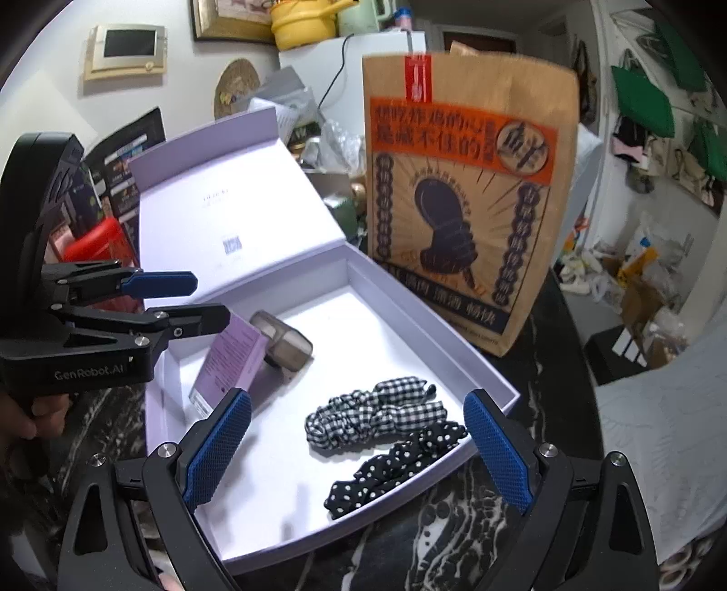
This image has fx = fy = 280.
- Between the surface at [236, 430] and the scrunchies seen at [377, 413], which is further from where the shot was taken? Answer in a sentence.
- The scrunchies seen at [377, 413] are further away.
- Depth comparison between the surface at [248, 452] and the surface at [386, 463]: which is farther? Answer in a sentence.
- That's the surface at [248, 452].
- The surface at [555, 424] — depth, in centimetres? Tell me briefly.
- Depth: 17 centimeters.
